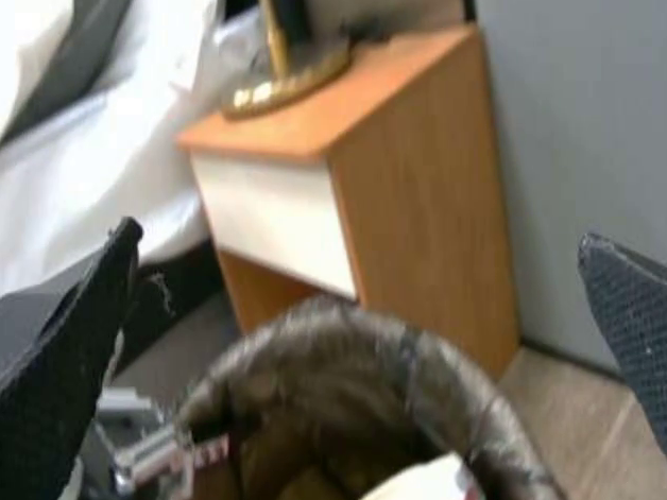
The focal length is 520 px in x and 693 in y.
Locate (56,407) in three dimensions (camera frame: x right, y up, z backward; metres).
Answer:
(-0.047, -0.020, -0.087)

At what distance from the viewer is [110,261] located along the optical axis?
0.108 m

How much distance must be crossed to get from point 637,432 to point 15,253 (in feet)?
2.896

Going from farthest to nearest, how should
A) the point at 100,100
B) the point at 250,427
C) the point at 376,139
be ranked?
the point at 100,100 > the point at 376,139 > the point at 250,427

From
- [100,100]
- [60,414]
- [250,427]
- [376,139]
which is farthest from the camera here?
[100,100]

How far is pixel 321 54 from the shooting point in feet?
2.521

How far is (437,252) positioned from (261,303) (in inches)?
15.27

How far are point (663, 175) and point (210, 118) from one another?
64.5 centimetres

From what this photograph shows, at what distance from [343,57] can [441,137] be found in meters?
0.180

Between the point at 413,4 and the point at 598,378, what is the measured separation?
1.685 feet

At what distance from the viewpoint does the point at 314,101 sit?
69.0cm

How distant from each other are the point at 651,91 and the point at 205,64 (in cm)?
63.5

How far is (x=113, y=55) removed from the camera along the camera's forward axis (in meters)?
0.887

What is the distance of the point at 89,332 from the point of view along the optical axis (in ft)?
0.320

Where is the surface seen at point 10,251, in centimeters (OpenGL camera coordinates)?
(-45.4, -0.1, -71.4)

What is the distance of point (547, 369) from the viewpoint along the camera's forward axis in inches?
33.14

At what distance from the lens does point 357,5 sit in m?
0.868

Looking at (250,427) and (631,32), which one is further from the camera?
(631,32)

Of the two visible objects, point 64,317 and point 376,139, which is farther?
point 376,139

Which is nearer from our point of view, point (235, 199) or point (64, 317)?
point (64, 317)

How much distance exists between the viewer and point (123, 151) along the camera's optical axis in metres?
0.792

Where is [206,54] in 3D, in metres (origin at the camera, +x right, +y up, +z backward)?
(-0.210, 0.242, -0.853)

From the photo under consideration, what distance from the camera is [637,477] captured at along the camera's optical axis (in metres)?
0.658
